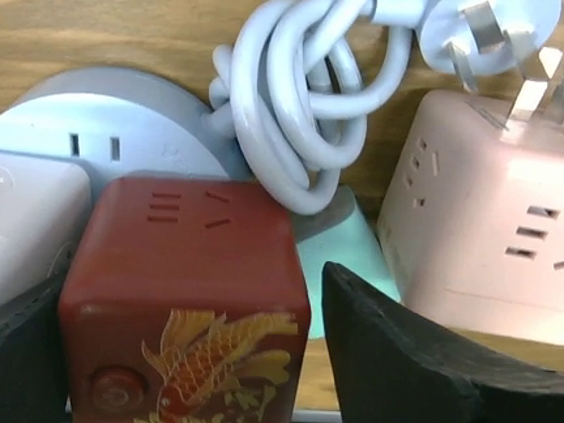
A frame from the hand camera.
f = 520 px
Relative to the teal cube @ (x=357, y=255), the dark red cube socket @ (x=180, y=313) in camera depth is closer.
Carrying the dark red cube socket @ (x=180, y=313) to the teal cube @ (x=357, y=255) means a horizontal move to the right in the frame.
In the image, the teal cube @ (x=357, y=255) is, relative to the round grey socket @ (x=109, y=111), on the right.
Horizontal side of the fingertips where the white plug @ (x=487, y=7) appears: right
